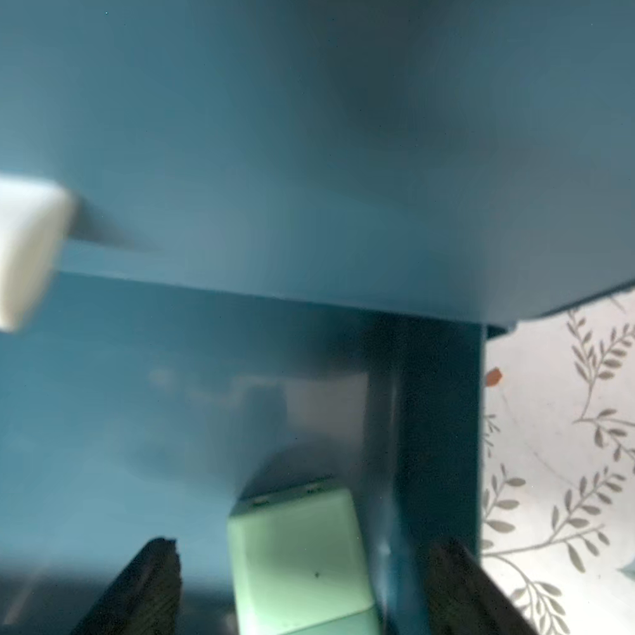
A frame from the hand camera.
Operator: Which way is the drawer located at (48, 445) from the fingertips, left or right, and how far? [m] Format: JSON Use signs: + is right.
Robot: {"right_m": -0.094}
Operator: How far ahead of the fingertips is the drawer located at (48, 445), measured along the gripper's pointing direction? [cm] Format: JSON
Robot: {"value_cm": 5.3}
